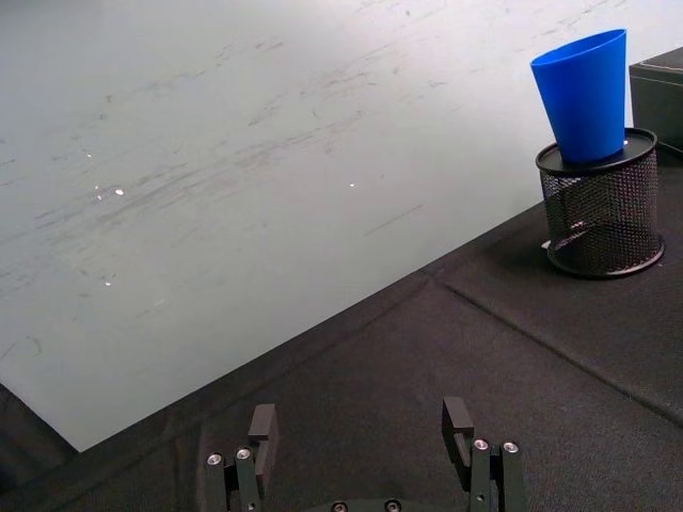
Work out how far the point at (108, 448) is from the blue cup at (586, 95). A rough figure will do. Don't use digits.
Fifty-one centimetres
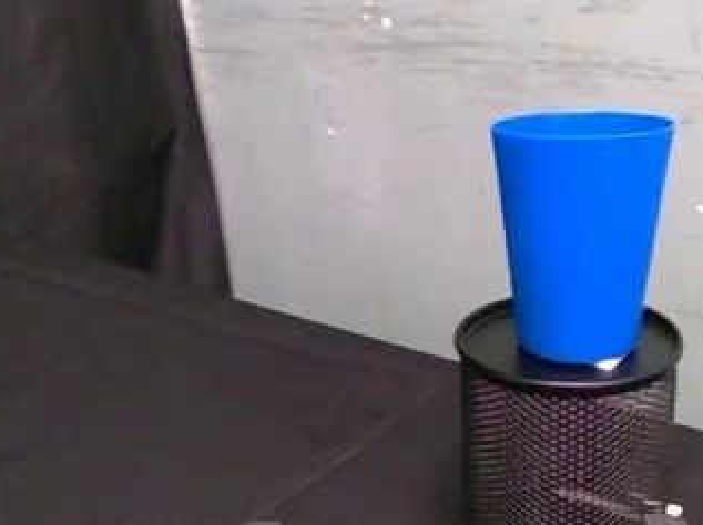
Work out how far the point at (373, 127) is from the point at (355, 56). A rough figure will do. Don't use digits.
Seven centimetres
